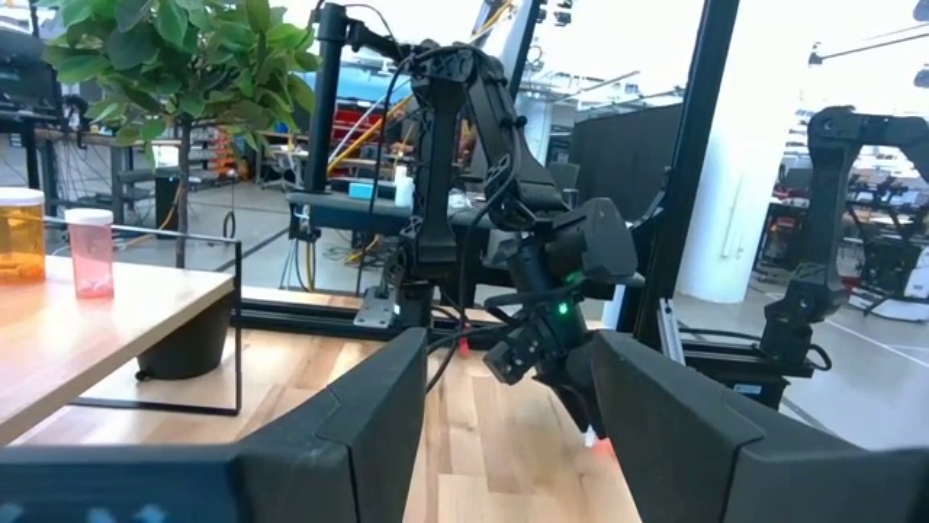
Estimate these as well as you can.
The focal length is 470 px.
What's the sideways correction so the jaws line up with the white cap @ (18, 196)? 34.2 cm to the left
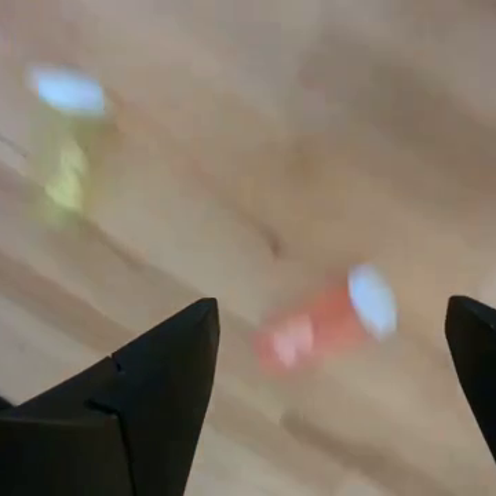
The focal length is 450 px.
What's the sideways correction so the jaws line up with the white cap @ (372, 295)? 2.2 cm to the right
